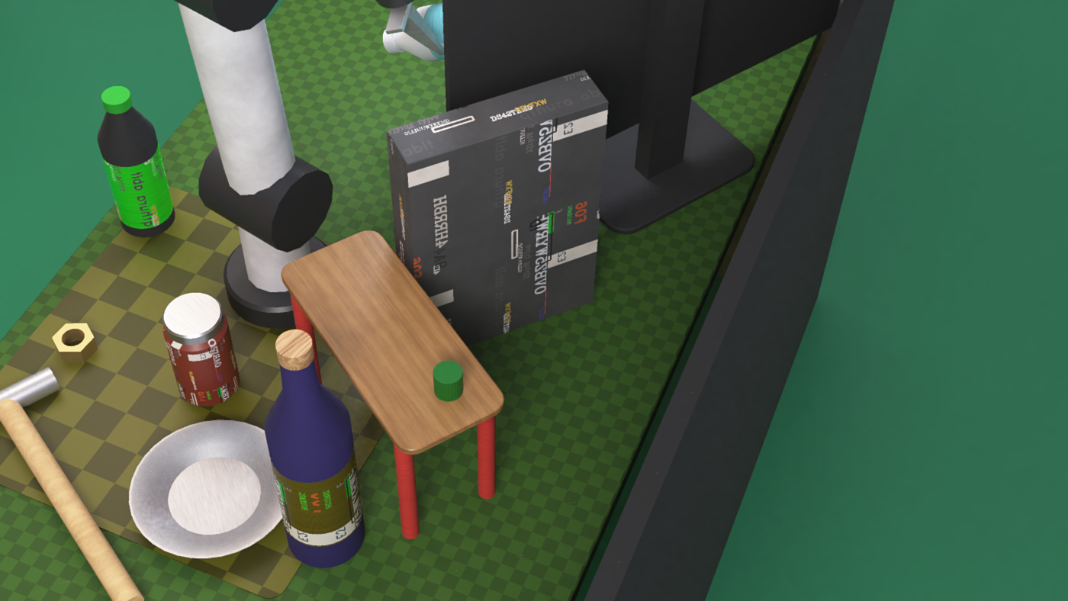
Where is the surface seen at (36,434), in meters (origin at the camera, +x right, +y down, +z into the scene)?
(-0.504, 0.136, 1.482)

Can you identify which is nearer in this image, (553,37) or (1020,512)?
(553,37)

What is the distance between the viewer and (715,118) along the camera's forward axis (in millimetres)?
1838

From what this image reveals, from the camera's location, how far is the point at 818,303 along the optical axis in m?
2.440

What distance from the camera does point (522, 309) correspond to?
1.586 metres

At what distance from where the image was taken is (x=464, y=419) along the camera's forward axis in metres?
1.317

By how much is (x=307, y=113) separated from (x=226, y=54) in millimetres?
508

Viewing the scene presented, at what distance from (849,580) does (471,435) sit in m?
0.824

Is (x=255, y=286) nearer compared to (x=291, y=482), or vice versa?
(x=291, y=482)

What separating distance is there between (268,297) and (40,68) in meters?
1.432

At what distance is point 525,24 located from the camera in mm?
1475

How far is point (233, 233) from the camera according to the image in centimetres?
169.3

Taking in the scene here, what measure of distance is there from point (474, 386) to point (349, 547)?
0.211m

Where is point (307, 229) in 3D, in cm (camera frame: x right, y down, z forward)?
(-23.7, -7.4, 152.5)

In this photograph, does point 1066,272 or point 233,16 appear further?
point 1066,272

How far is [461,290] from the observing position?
1515mm

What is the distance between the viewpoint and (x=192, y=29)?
4.285ft
